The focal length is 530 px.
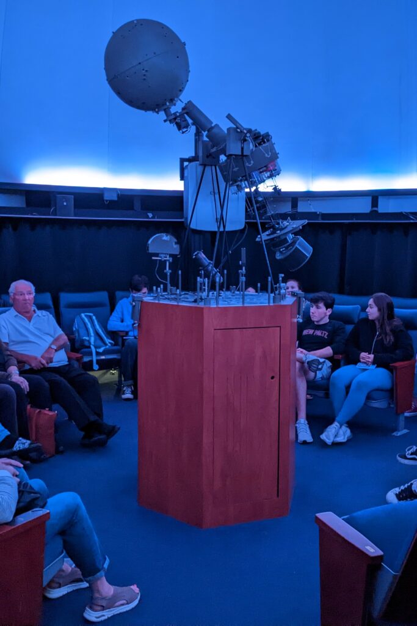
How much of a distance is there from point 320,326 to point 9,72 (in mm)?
4693

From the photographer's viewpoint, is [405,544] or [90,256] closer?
[405,544]

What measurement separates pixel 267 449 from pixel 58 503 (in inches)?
45.1

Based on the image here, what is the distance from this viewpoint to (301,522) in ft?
8.66

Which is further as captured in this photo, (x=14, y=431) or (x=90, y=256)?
(x=90, y=256)

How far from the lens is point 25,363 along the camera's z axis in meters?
3.90

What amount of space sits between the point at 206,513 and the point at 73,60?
19.1ft

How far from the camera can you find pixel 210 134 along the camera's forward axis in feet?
9.25

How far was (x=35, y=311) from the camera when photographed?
4102 millimetres

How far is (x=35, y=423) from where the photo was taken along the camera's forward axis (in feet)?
11.5

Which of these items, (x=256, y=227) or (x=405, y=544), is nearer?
(x=405, y=544)

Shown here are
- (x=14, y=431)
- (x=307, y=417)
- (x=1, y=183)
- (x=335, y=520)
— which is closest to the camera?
(x=335, y=520)

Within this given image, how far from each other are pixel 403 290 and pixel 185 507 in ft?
14.7

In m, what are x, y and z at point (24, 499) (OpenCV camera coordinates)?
(-0.57, 0.58, 1.66)

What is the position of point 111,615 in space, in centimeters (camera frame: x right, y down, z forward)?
(-35, 109, 193)

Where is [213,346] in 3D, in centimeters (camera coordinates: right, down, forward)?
(3, 16, 246)

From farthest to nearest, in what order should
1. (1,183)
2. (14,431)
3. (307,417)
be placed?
(1,183) > (307,417) > (14,431)

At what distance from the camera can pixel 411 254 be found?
20.2 ft

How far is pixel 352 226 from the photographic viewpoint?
6.43 metres

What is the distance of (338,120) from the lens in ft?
22.5

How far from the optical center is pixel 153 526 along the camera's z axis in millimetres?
2611

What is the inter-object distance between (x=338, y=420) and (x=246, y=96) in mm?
4711

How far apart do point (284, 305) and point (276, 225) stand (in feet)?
1.64
